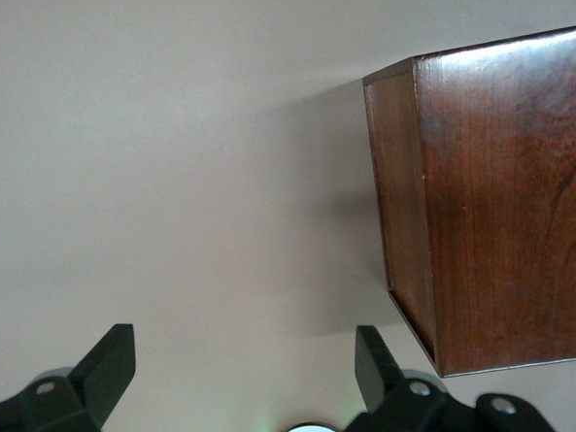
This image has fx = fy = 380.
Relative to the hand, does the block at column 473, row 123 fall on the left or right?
right
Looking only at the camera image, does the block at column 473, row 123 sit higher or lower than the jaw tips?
higher
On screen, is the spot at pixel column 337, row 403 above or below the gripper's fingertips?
below
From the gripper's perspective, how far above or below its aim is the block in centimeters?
12.0 cm up
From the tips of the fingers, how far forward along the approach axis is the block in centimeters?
20.1 cm
